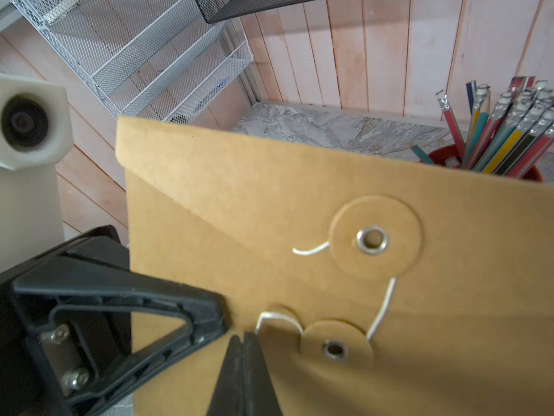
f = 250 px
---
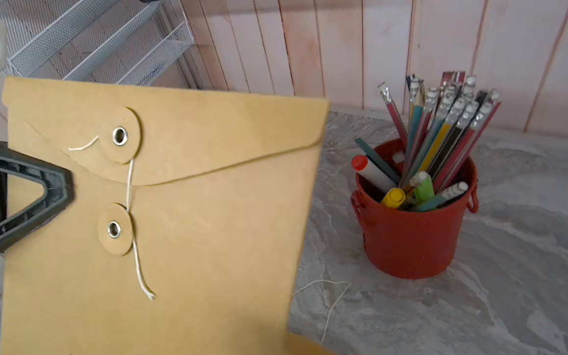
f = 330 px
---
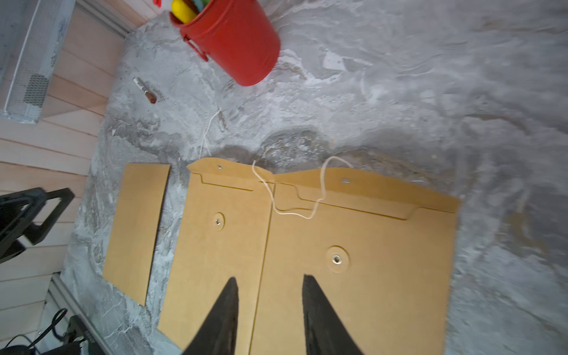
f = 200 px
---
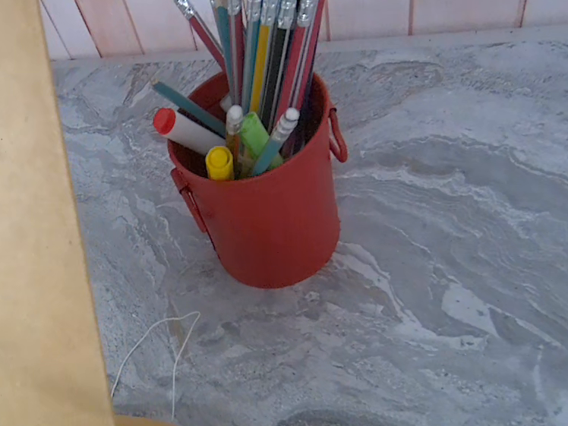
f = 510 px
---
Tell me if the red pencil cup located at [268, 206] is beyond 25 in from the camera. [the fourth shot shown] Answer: No.
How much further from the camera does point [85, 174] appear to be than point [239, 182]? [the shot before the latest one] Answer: 12 in.
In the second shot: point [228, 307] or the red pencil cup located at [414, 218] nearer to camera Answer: Point [228, 307].
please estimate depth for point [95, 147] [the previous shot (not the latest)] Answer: 24 in.
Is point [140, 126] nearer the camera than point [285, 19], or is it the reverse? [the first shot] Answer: Point [140, 126].
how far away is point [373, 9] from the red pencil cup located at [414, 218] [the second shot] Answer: 13 in.
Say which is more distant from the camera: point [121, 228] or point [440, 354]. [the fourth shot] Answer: Point [121, 228].
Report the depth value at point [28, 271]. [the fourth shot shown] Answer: 4 in.
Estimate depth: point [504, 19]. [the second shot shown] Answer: 19 in.
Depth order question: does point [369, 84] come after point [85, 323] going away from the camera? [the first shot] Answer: Yes.
